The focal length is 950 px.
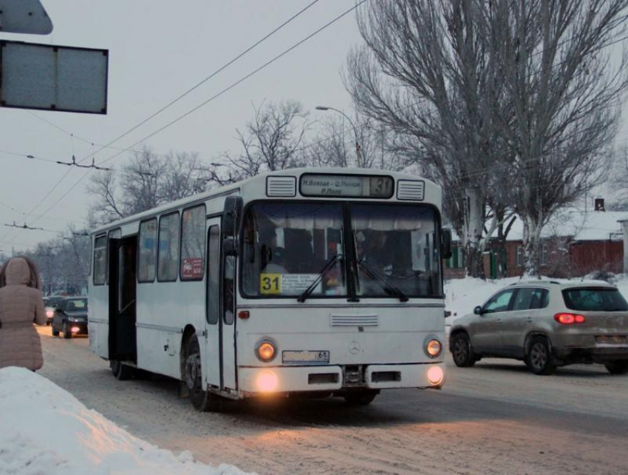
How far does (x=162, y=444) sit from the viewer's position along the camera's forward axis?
948 cm

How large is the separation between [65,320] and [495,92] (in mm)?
22394

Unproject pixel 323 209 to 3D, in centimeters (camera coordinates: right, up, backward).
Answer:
(11, 33, -1088)

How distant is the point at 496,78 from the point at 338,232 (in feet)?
116

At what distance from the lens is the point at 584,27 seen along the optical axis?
42750 millimetres

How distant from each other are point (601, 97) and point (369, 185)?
1378 inches

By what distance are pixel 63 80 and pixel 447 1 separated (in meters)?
41.9

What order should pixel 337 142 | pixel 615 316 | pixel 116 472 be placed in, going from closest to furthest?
pixel 116 472 → pixel 615 316 → pixel 337 142

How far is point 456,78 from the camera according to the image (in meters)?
46.0

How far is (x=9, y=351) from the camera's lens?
31.1ft

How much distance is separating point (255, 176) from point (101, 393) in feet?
18.8

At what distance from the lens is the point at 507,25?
144 feet

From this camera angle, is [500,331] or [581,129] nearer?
[500,331]

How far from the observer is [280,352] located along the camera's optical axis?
10.5m

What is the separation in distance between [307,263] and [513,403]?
3.75 metres

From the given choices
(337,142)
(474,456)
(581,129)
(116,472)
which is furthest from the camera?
(337,142)

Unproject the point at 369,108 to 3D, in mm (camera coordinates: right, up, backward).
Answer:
(2879, 6743, -49719)

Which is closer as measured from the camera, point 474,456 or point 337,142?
point 474,456

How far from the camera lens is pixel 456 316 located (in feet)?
131

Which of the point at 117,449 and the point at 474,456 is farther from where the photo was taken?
the point at 474,456

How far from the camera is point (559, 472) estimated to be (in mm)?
7703

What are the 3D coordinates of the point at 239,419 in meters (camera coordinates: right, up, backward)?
(-0.91, -2.20, -11.51)

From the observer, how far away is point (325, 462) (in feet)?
27.2
